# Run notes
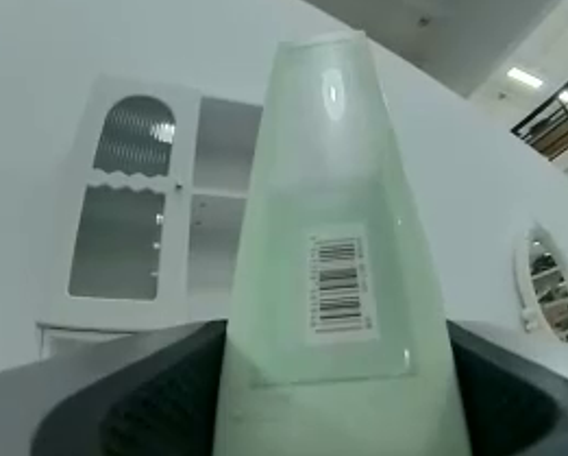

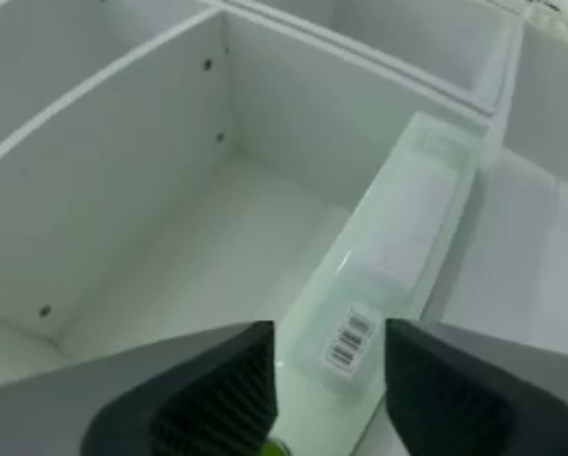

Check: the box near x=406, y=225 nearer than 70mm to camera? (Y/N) N
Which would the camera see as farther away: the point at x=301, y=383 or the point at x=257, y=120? The point at x=257, y=120
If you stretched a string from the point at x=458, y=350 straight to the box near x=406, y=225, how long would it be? About 107mm
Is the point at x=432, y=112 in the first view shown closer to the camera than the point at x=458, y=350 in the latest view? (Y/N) N
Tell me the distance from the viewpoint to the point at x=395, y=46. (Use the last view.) About 505mm
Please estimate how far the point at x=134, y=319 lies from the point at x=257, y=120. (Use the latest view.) About 304mm
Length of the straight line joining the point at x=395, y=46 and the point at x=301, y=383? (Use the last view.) About 564mm
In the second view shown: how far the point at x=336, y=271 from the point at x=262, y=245 About 293mm
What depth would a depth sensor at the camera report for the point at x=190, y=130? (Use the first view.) About 839mm
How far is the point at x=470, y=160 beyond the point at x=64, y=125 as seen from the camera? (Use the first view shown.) About 638mm
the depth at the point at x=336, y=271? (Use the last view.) About 164mm
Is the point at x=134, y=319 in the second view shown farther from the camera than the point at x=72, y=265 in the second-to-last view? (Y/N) N
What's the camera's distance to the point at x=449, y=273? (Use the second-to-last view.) About 1237mm
